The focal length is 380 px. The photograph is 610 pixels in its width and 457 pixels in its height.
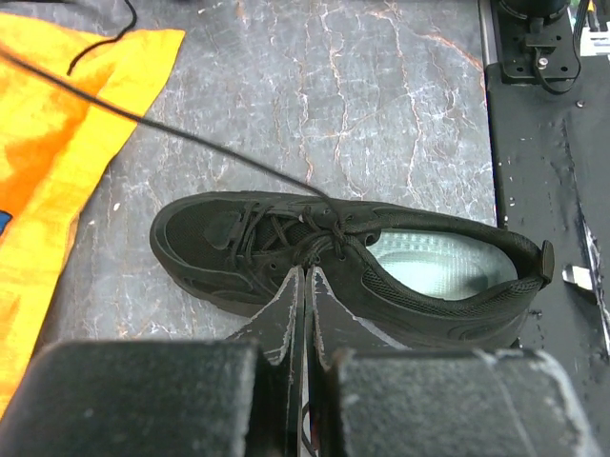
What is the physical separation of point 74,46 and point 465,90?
406mm

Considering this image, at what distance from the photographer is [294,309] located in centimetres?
10.1

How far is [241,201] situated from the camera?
0.27 meters

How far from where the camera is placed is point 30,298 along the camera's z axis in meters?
0.29

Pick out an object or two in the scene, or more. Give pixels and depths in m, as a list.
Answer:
- worktop [381, 86]: 0.381 m

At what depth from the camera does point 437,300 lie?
20.9 cm

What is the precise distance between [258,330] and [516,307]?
0.17 meters

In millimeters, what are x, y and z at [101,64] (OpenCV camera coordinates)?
(-213, -169, 377)

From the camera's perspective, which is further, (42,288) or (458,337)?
(42,288)

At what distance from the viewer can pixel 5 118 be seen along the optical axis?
0.32 m

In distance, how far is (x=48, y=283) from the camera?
312 millimetres

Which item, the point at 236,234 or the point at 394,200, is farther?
the point at 394,200

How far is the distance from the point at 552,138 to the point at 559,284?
0.446 ft

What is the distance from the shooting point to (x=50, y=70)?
35.5 cm

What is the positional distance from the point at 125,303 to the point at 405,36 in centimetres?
38.9

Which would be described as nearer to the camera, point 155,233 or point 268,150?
point 155,233

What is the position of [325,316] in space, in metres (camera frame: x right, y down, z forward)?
(0.004, 0.022, 0.096)

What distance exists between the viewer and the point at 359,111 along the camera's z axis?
37.2cm
